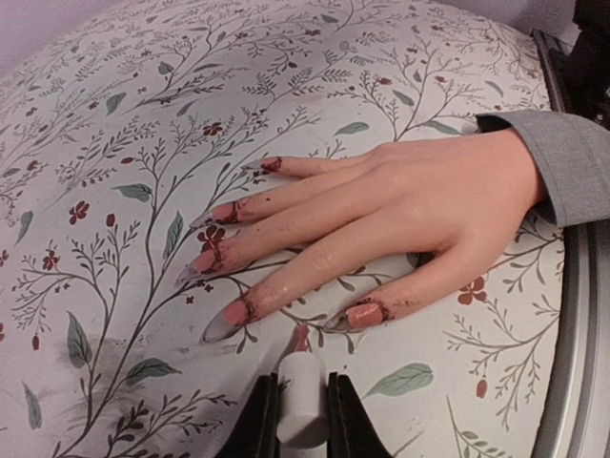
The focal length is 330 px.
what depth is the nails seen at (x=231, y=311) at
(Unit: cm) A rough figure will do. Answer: 12 centimeters.
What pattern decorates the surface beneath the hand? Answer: The surface is decorated with a botanical pattern of branching stems, green leaves and red flowers.
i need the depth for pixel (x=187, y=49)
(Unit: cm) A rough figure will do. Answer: 29 centimeters.
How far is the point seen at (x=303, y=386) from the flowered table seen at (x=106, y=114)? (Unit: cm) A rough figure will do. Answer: 26 centimeters.
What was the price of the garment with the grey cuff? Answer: The photo does not reveal its price.
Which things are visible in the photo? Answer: The photo shows a hand with long nails, a grey sleeve cuff, a patterned surface, and a white object with a reddish tip held between dark gripper fingers.
